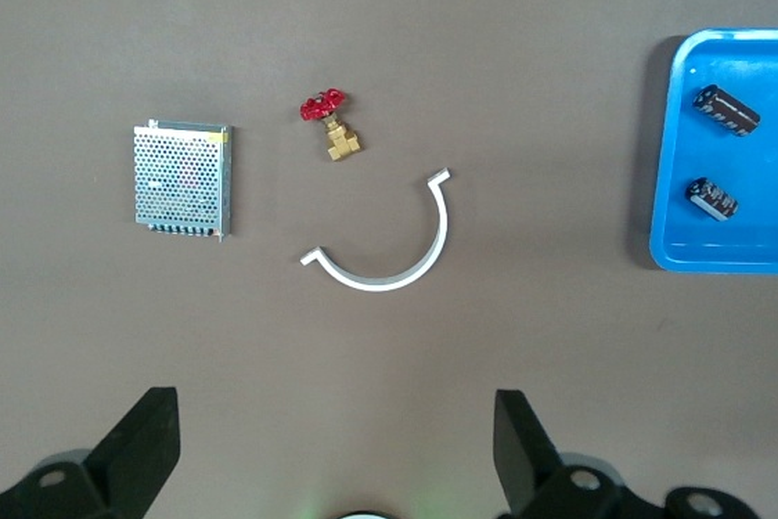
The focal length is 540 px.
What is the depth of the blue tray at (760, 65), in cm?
58.9
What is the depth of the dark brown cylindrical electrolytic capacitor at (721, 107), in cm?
57.4
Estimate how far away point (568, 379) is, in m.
0.674
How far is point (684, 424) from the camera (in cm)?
68.2
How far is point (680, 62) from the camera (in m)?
0.555
